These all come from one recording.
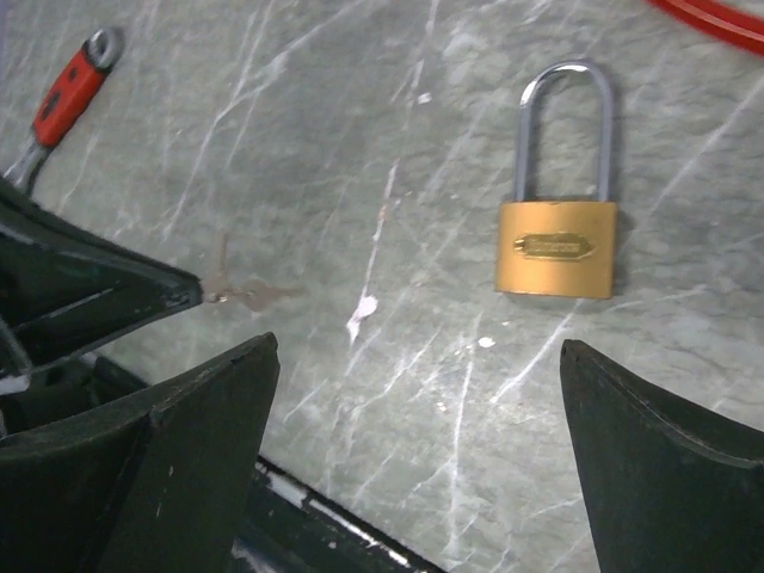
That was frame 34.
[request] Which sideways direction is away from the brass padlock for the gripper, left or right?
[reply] Left.
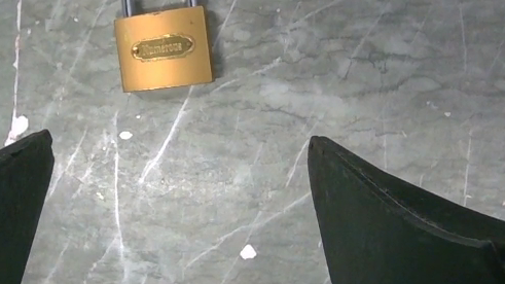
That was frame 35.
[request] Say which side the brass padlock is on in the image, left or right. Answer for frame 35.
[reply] Left.
